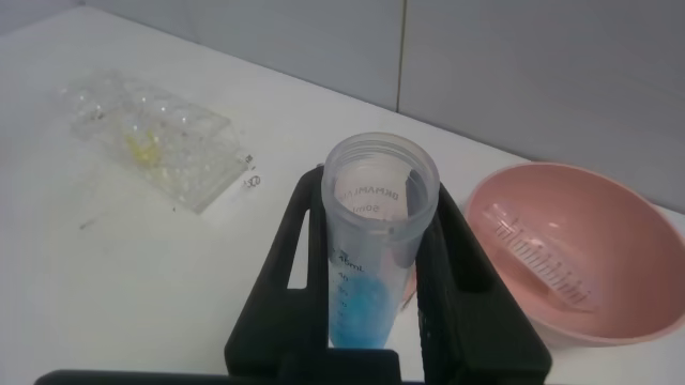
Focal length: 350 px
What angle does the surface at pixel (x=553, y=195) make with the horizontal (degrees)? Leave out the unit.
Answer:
57
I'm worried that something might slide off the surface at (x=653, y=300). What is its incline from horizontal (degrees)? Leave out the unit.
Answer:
73
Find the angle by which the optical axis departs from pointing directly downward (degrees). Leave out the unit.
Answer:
40
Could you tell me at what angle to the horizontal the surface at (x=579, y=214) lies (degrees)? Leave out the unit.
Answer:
52
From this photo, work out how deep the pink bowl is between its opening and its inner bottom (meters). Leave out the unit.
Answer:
0.065
